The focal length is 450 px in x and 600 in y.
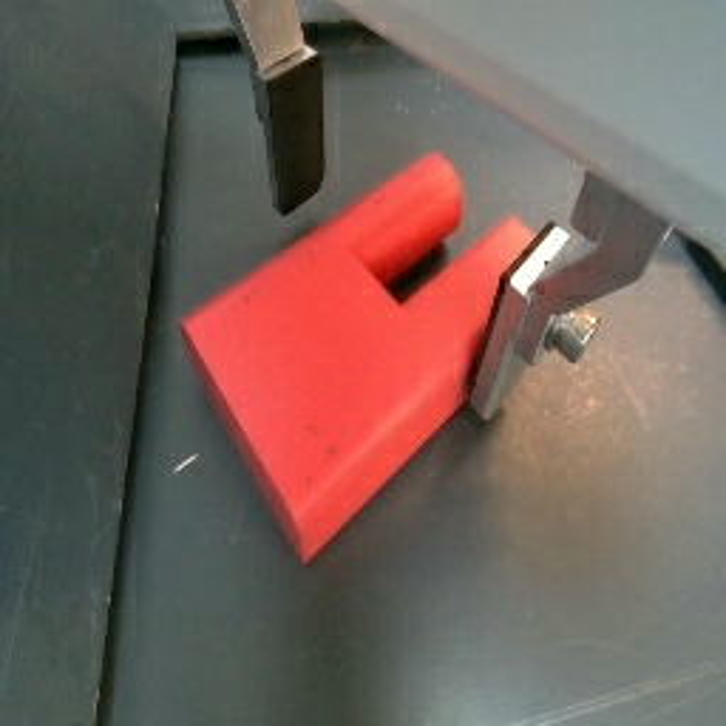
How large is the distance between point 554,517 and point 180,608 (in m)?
0.10

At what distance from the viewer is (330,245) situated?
136mm

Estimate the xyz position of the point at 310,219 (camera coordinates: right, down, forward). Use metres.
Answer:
(-0.018, -0.044, 0.179)

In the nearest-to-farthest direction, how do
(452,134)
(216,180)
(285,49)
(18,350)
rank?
(18,350) < (285,49) < (216,180) < (452,134)

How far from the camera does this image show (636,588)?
0.12 m

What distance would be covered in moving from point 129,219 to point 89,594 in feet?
0.31

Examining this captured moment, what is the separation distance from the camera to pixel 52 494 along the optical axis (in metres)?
0.10

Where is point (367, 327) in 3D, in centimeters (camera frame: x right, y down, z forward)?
(0.3, -0.8, 12.1)

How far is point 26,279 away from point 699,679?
0.18 metres

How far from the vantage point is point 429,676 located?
105mm

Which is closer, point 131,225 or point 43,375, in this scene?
point 43,375

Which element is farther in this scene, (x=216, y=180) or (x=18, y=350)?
(x=216, y=180)

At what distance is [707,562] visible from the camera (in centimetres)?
11.9

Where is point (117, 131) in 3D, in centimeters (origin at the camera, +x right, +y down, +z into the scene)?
(-8.9, -6.6, 16.5)

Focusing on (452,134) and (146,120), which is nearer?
(146,120)

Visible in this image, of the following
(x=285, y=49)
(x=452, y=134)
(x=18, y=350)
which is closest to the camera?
(x=18, y=350)

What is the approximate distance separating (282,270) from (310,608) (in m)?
0.07

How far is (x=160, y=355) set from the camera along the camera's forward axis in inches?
5.73

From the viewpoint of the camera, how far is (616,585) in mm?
115

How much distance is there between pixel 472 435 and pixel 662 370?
71mm

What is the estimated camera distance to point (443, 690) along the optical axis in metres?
0.10

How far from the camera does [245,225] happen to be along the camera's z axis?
0.576ft

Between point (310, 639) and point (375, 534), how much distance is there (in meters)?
0.03
